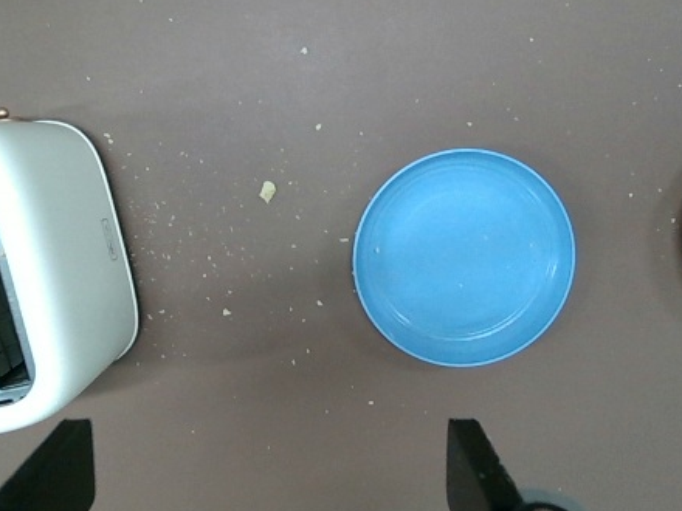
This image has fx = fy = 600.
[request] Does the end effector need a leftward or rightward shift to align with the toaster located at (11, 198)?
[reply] left
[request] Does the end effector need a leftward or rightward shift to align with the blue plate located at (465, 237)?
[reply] right
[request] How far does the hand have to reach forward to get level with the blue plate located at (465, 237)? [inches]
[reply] 15.3 in
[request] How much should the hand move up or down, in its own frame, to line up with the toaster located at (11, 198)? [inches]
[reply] up by 1.8 in
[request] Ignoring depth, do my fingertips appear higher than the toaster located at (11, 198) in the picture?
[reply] no
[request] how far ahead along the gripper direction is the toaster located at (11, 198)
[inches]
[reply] 9.6 in
